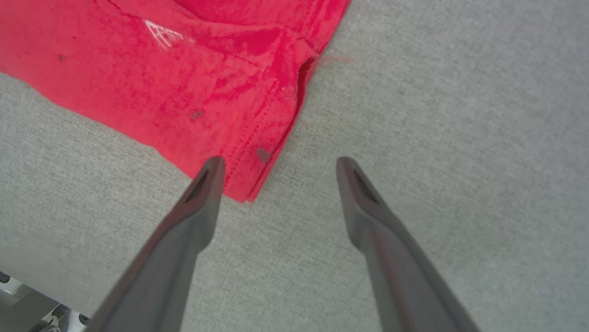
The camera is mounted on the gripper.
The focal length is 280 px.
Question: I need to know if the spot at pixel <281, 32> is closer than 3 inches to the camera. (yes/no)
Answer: No

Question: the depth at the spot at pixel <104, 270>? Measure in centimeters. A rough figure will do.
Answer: Approximately 17 centimeters.

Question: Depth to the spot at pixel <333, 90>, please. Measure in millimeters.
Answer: 148 millimeters or so.

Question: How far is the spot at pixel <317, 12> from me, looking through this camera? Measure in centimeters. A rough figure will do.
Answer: Somewhere near 14 centimeters.

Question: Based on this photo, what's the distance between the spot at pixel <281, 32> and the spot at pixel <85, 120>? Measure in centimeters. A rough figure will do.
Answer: Approximately 12 centimeters.

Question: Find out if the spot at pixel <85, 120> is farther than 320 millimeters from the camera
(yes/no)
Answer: No

